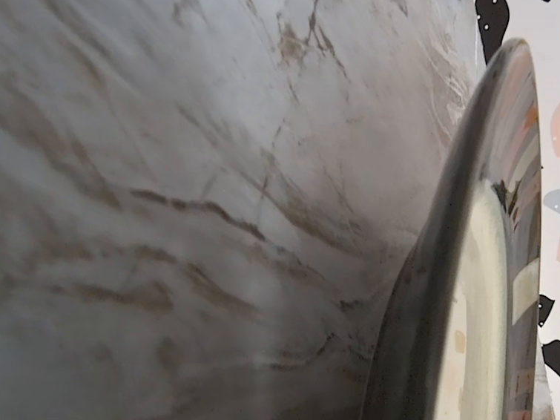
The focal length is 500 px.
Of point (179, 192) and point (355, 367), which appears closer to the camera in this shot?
point (179, 192)

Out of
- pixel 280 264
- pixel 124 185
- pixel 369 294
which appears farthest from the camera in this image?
pixel 369 294

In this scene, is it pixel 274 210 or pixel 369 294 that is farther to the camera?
pixel 369 294

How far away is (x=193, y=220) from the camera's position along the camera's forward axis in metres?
0.122

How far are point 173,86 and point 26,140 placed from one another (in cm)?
3.6

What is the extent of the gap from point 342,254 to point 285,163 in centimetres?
3.4

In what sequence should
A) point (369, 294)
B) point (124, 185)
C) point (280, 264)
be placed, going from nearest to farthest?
point (124, 185)
point (280, 264)
point (369, 294)

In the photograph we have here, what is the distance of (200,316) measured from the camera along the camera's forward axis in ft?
0.384

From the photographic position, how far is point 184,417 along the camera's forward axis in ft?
0.355

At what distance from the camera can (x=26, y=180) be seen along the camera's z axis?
0.323ft

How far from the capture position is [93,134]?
110mm

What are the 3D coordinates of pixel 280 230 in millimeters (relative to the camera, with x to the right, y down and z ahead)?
(1, 6, 143)

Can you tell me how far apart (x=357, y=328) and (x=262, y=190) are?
0.180 feet

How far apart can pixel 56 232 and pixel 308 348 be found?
72mm

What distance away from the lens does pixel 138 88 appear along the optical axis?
12.0 cm

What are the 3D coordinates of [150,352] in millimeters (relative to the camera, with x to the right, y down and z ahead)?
(-26, 28, 107)

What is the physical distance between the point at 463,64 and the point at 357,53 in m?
0.120

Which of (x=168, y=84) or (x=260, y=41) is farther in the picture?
(x=260, y=41)

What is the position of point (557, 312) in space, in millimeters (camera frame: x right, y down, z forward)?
(224, 76, 365)

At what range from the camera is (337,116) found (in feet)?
0.578

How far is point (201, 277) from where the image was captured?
0.120 metres

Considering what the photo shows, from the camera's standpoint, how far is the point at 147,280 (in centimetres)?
11.0
